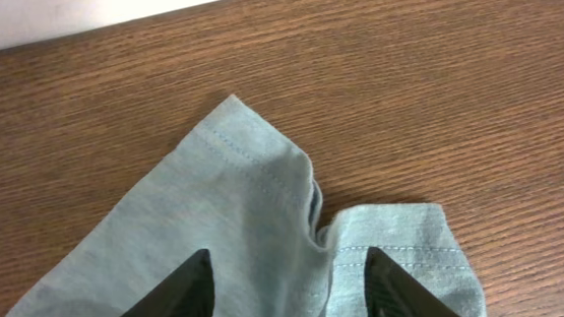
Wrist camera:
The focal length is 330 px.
Estimate the true distance between the spot at pixel <0, 306> and the spot at pixel <277, 3>.
6.2 inches

What's the z-distance of the spot at pixel <277, 3> from the camera?
5.6 inches

depth of the spot at pixel <526, 43>
5.4 inches

How far away does the spot at pixel <333, 48> sit from the point where this was shot?
5.4 inches

What's the range from the camera to the spot at pixel <460, 99>?
5.2 inches

Measure the spot at pixel <460, 99> to the spot at pixel <333, 48>, straight line.
2.2 inches

what is distance of the spot at pixel <24, 188> to the camera
5.1 inches

depth of the spot at pixel <0, 306>
4.8 inches

